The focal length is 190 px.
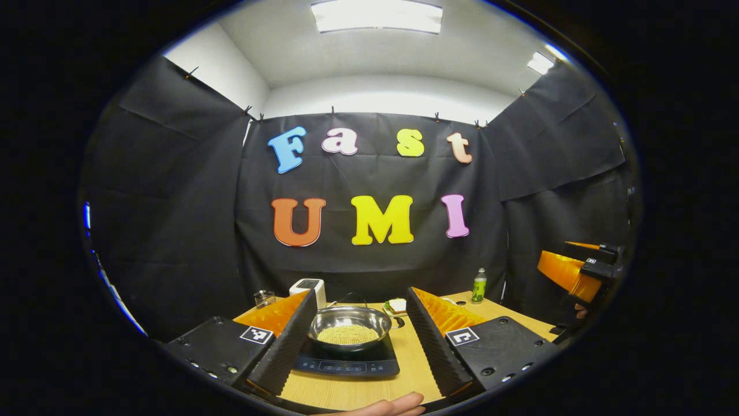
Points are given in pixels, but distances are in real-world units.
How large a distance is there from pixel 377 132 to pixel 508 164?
905 mm

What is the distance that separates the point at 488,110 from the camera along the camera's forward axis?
4.768 feet

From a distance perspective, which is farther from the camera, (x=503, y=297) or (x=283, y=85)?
(x=283, y=85)

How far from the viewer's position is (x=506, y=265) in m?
0.90

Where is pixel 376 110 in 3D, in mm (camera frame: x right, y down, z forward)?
(69, -888, 1241)

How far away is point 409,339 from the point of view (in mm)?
447

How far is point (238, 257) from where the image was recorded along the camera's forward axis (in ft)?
2.82

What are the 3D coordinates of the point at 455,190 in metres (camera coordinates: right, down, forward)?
(0.542, -0.141, 1.032)

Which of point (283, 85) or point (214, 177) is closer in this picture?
point (214, 177)

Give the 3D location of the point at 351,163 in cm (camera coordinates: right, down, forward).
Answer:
(-9.1, -31.9, 106.0)

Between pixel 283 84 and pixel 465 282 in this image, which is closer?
pixel 465 282

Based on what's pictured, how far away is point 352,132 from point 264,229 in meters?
0.88

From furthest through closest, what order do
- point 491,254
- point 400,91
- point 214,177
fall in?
point 400,91
point 491,254
point 214,177

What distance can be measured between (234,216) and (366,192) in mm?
840

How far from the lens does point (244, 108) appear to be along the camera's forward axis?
1000mm

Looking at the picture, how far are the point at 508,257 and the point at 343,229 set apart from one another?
1.04 metres

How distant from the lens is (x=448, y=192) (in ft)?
3.40

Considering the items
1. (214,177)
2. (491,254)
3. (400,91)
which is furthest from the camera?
(400,91)

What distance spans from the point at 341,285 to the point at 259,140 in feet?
3.99

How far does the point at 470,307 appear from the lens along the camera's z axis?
589mm

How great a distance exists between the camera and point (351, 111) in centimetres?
121.7

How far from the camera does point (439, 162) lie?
3.502ft

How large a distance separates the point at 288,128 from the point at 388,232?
3.450 feet
